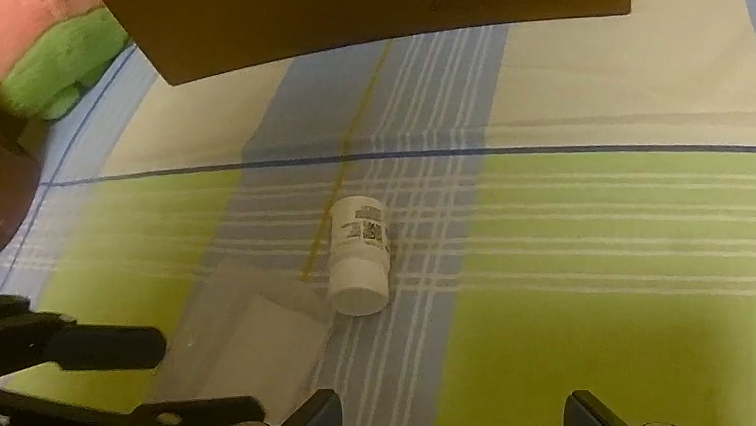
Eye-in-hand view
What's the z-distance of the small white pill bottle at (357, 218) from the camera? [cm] 23.9 cm.
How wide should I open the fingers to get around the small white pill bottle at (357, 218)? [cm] 2.5 cm.
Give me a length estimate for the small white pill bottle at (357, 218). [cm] 5.3 cm.
